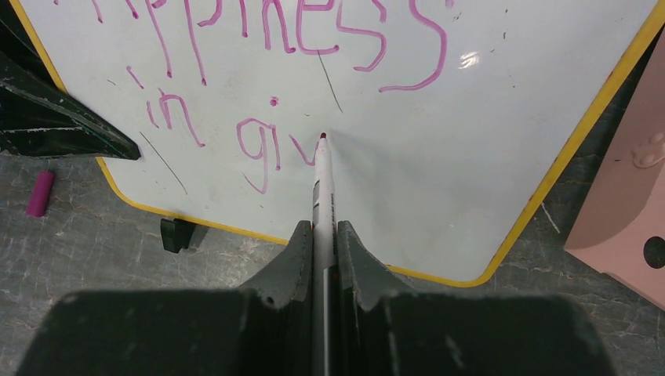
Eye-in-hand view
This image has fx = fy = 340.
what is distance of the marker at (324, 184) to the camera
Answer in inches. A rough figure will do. Its depth is about 6 inches.
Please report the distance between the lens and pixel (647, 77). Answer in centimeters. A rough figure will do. The camera is 21 centimeters from pixel (647, 77).
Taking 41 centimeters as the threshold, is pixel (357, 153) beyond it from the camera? no
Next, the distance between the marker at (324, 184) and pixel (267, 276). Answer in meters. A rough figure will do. Around 0.07 meters, point to point.
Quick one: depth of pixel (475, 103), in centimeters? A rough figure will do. It's roughly 17 centimeters from the lens.
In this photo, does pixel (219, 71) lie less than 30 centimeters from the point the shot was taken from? yes
